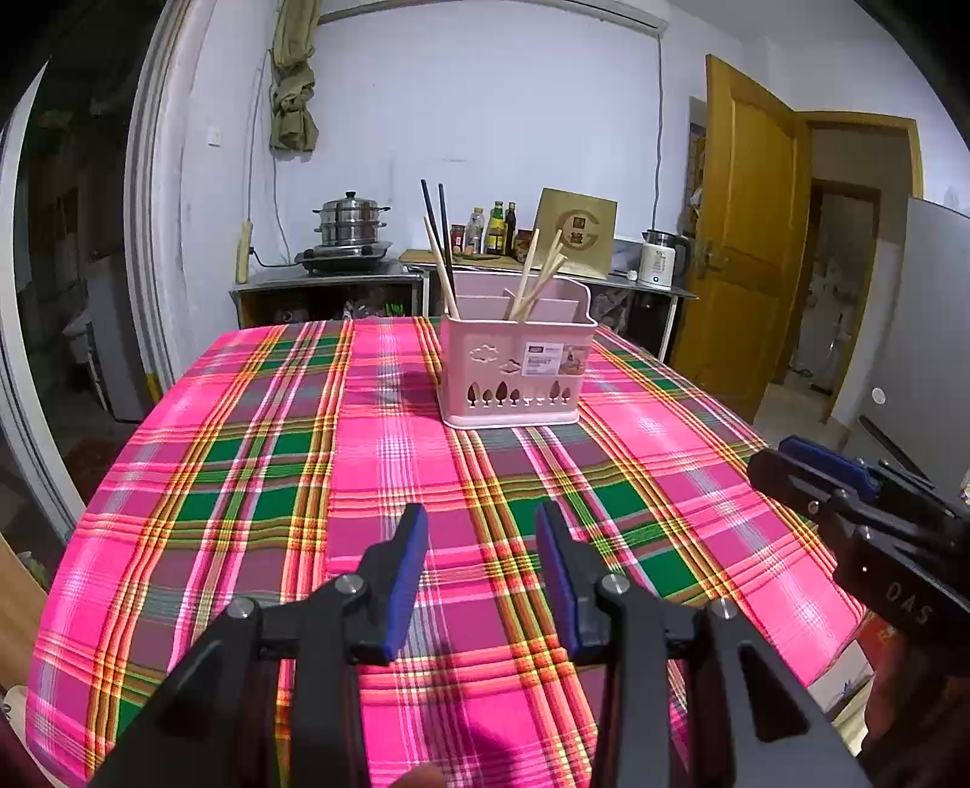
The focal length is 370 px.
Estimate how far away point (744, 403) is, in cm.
178.4
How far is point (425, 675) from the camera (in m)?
0.159
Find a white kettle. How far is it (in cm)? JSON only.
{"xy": [658, 256], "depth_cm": 124.2}
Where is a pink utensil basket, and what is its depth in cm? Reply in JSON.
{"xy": [507, 373], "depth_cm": 35.1}
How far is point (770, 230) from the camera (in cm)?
126.2
